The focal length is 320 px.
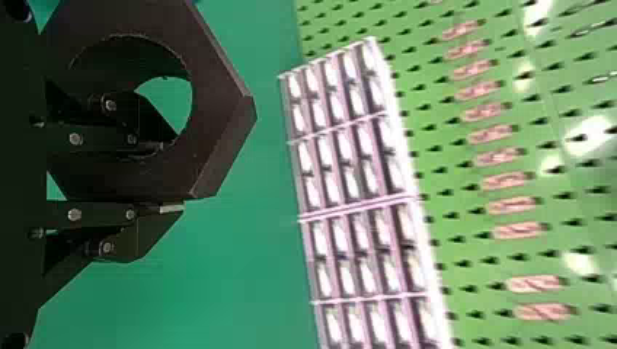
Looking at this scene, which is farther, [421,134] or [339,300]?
[421,134]

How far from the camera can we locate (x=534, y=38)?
0.63 meters

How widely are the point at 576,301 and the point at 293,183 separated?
0.56 meters

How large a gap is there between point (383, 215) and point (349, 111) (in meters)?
0.22

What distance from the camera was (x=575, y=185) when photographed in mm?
570

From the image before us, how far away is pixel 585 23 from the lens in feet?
1.95

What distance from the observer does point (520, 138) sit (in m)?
0.62

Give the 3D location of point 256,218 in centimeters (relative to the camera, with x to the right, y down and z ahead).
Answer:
(-8.8, 6.9, 52.1)

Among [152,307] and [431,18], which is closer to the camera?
[152,307]

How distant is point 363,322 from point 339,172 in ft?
0.92

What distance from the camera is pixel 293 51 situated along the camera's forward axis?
2.744ft

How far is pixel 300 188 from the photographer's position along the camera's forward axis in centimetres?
65.6

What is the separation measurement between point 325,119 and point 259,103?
13.6 cm

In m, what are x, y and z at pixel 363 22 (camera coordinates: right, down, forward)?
(0.137, -0.401, 0.809)

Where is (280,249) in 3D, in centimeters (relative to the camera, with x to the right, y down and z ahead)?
(-5.3, 12.8, 56.0)

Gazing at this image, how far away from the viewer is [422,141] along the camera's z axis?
70.4 cm

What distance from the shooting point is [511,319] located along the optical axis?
58.9 centimetres

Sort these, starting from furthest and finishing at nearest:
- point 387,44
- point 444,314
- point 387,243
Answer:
1. point 387,44
2. point 444,314
3. point 387,243

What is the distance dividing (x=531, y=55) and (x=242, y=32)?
0.59m

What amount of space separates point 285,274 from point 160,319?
25.6 cm

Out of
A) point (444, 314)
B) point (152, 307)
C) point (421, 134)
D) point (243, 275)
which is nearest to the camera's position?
point (152, 307)

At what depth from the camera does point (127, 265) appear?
12.25 inches

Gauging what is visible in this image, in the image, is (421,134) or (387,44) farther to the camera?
(387,44)
